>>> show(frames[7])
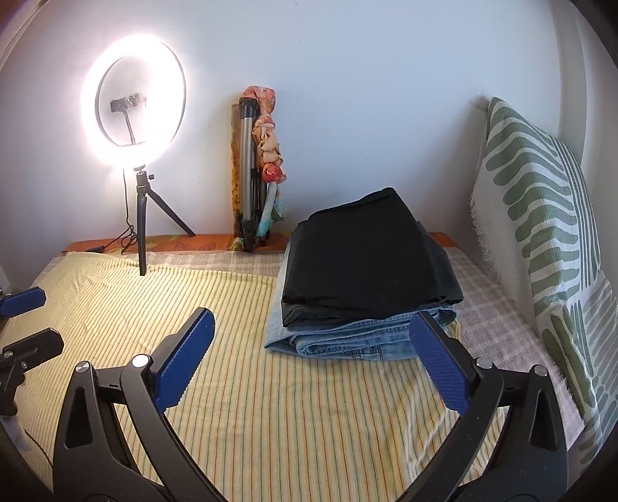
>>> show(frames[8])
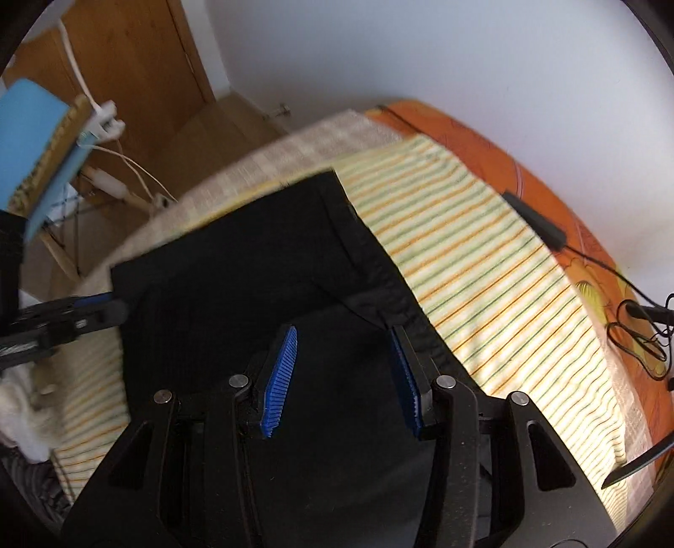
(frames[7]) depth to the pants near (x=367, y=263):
29.1 cm
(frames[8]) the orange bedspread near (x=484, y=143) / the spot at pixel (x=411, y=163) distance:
9.1 cm
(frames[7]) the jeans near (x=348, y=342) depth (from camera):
26.9 cm
